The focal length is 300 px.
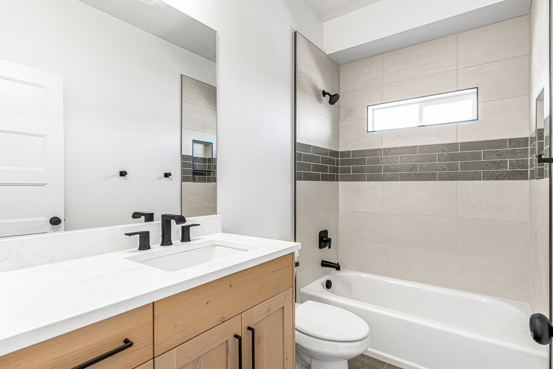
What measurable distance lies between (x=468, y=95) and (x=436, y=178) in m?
0.69

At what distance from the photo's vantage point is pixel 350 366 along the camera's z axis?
6.70ft

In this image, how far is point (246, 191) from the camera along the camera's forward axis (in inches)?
73.9

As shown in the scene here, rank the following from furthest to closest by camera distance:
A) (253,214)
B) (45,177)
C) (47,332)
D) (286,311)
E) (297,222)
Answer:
1. (297,222)
2. (253,214)
3. (286,311)
4. (45,177)
5. (47,332)

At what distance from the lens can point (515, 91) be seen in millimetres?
2102

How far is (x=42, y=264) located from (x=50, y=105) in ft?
1.79

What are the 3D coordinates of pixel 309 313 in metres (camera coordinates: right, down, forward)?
(0.20, 0.79, 1.88)

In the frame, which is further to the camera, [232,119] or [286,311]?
[232,119]

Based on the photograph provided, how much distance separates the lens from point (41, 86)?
1.06 meters

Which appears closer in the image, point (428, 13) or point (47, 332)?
point (47, 332)

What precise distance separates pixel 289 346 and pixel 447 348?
42.9 inches

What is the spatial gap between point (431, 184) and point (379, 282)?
929 mm

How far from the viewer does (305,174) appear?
2.41 meters

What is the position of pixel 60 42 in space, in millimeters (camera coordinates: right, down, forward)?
(-781, -511, 1104)

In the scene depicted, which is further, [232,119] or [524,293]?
[524,293]

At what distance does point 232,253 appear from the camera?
1.43m

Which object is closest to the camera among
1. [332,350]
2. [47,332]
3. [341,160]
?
[47,332]

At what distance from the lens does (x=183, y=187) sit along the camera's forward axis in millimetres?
1540

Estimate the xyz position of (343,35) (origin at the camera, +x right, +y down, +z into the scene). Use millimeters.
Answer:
(577, -1281, 2566)

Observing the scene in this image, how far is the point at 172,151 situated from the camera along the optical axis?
1.50m

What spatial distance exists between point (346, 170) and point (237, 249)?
1751 millimetres

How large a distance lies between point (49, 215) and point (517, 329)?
263 cm

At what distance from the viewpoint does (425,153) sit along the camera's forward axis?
2.47m
